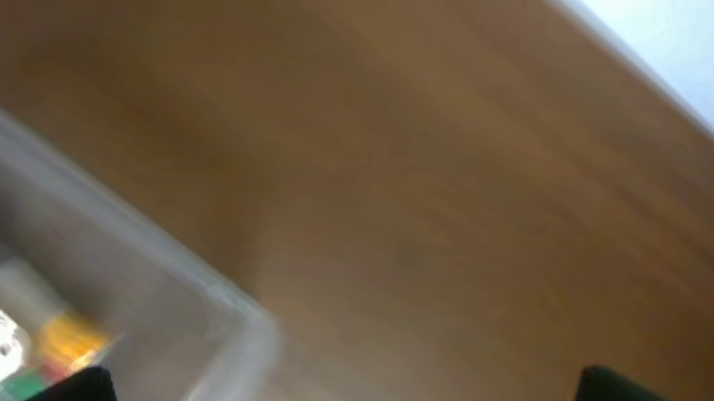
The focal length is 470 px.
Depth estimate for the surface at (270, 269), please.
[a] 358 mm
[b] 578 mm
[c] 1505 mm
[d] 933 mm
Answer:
[a]
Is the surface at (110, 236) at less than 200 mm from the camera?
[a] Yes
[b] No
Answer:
[b]
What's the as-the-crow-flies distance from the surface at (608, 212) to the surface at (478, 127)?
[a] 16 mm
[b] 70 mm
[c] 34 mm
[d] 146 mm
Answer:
[d]
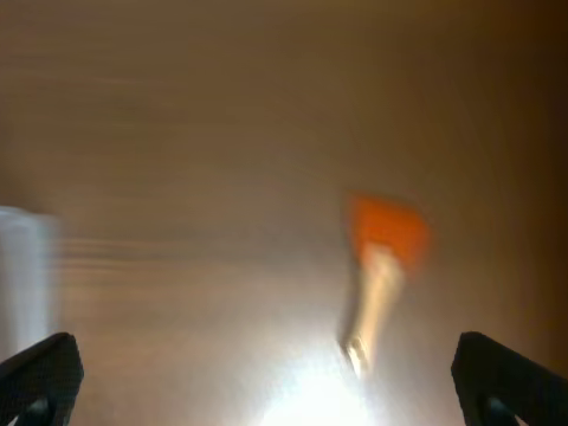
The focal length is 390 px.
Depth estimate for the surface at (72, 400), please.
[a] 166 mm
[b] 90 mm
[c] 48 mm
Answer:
[b]
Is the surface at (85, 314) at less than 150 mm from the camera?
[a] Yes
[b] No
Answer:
[b]
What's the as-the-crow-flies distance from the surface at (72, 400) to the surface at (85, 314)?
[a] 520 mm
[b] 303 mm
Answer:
[b]
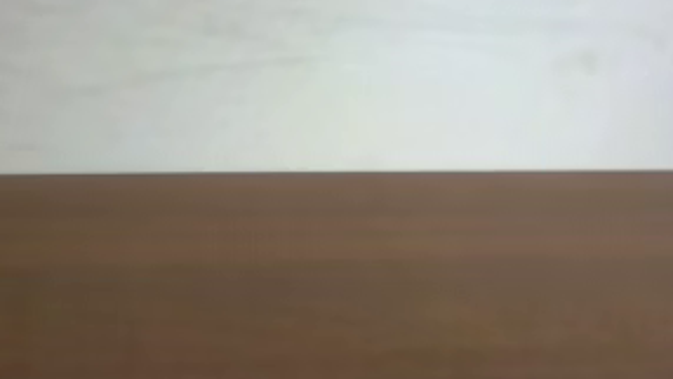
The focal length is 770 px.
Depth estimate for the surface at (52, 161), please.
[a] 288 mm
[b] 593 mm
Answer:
[b]
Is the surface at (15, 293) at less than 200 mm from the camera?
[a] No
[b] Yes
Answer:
[a]
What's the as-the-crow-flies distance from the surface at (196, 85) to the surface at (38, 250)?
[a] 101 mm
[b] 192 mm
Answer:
[b]
